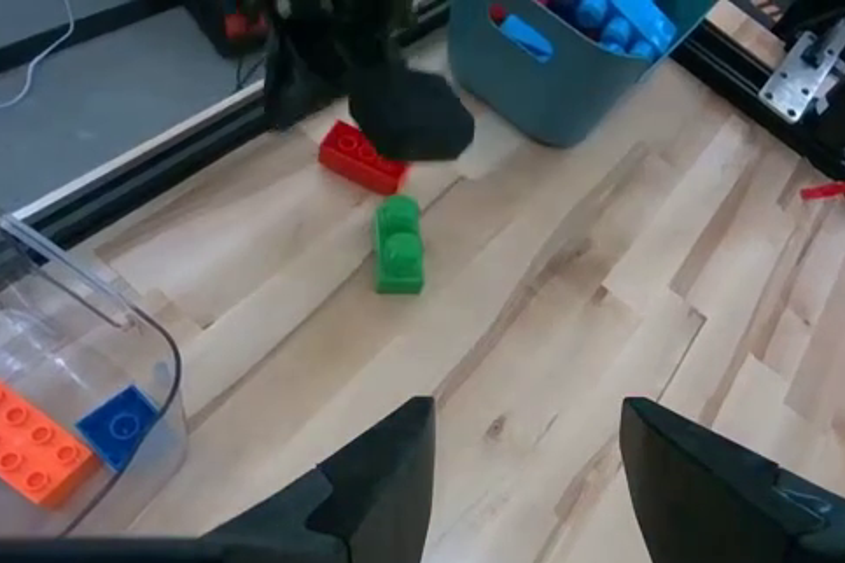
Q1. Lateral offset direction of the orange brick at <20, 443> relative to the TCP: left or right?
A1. left

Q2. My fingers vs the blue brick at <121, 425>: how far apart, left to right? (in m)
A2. left 0.203 m

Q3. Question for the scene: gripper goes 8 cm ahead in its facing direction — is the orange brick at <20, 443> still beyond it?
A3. yes

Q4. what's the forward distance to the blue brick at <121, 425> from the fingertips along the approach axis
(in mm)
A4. approximately 167 mm

